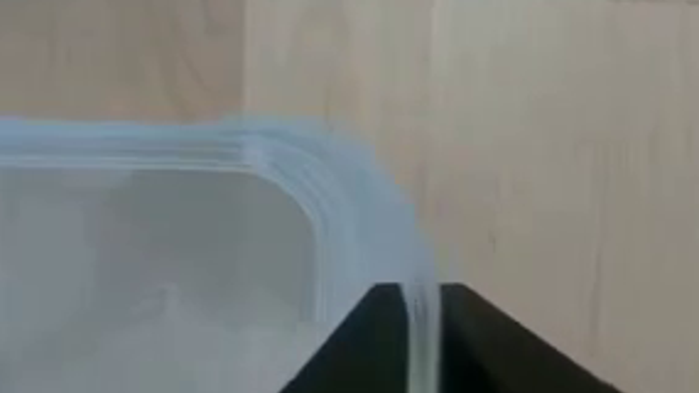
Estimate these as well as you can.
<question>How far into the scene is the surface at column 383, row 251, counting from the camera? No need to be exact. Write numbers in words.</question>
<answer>Twenty-one centimetres.</answer>
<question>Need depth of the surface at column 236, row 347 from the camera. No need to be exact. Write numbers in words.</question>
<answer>Twenty-one centimetres.</answer>
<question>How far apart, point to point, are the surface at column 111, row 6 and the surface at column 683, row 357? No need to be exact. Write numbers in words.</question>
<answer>Eighteen centimetres.</answer>
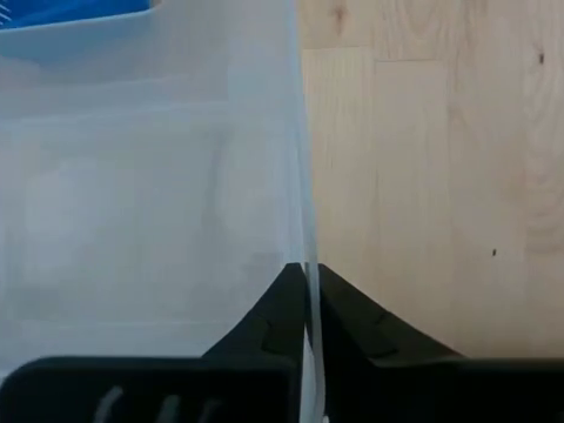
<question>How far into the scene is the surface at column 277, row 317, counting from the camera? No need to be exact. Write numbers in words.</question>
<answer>Seven centimetres.</answer>
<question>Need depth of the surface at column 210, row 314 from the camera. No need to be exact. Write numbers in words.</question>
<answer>Twenty-four centimetres.</answer>
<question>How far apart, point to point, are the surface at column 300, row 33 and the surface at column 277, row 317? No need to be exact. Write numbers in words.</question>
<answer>Twenty-three centimetres.</answer>
